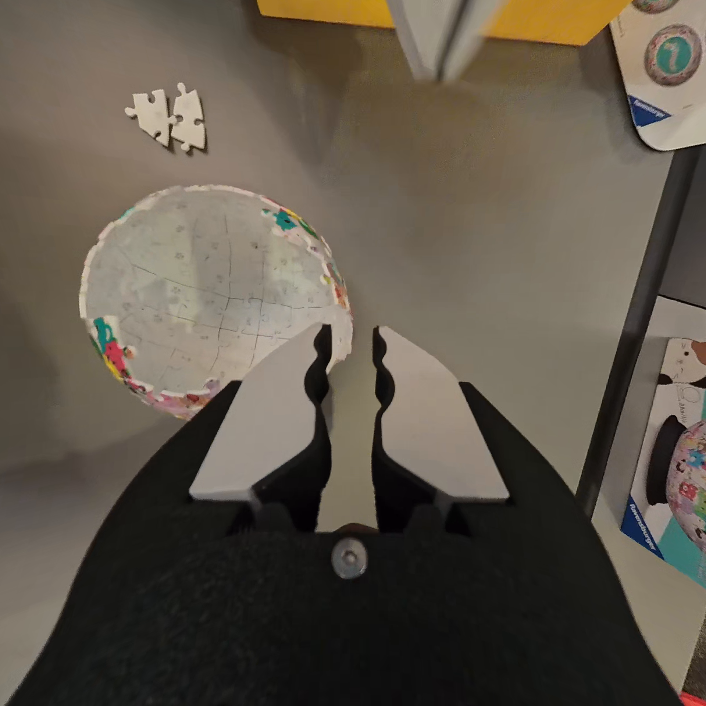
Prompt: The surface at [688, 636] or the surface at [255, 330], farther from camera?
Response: surface at [688, 636]

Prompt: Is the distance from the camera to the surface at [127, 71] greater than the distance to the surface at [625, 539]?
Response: No

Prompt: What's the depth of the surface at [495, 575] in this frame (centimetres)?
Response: 4.7

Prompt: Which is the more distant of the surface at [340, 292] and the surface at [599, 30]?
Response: surface at [599, 30]

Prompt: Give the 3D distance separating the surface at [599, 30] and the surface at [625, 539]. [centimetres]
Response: 44.4

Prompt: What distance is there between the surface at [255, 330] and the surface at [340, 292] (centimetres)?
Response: 4.4

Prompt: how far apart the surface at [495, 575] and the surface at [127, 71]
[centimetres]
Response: 35.2

